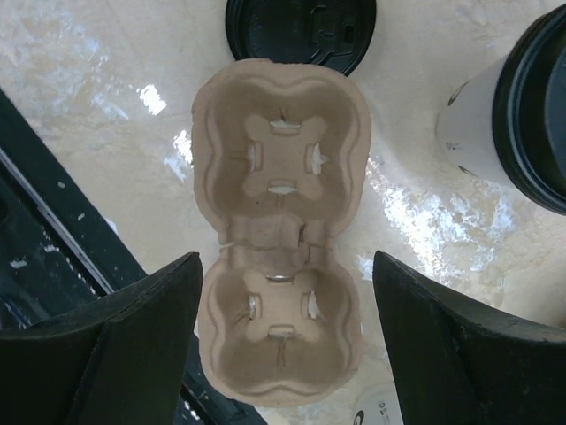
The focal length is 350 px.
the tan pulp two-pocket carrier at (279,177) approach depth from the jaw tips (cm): 10
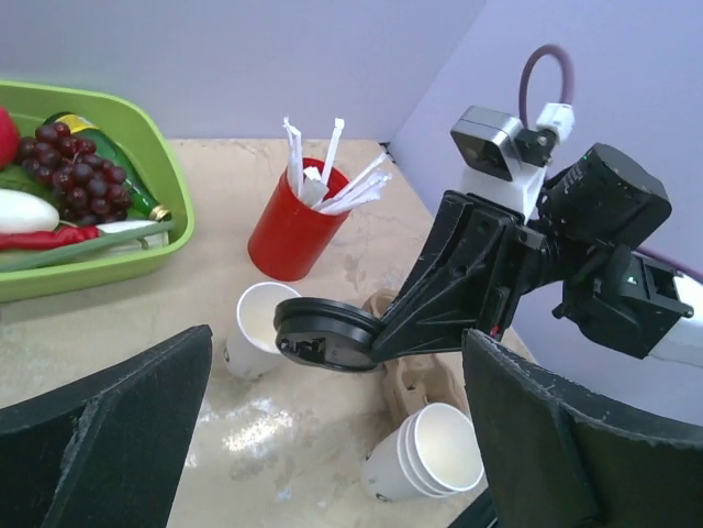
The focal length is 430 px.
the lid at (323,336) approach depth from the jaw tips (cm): 7
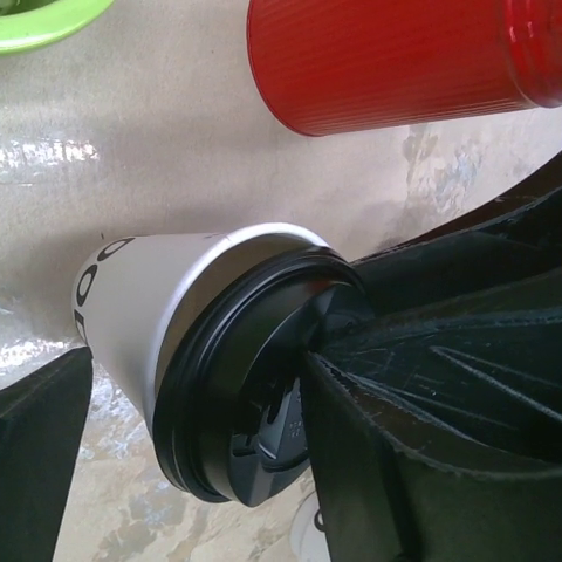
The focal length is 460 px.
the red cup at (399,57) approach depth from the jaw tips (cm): 12
